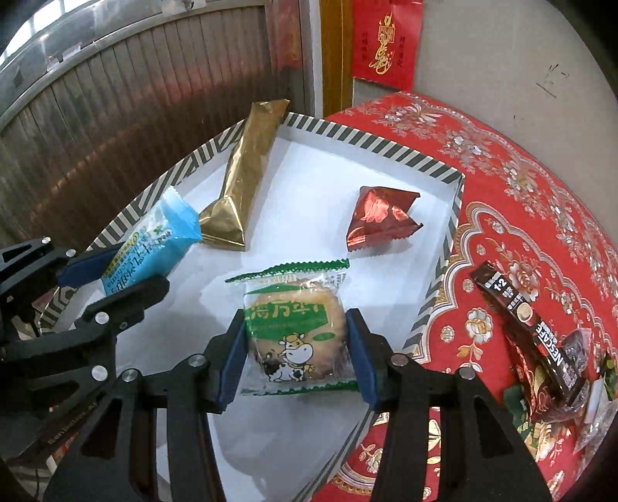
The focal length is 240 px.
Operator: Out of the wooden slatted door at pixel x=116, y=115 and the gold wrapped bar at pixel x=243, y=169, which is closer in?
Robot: The gold wrapped bar is in front.
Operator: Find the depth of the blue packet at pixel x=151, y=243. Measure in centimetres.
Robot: The depth is 11.0 centimetres.
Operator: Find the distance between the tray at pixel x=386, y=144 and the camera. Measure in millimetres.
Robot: Looks like 189 millimetres.
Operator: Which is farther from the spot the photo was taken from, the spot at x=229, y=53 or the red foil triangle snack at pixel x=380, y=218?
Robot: I'd go with the spot at x=229, y=53.
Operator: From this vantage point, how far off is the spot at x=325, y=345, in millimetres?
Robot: The depth is 102 millimetres.
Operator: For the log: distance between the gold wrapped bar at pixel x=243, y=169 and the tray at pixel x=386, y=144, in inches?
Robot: It's about 5.0 inches.
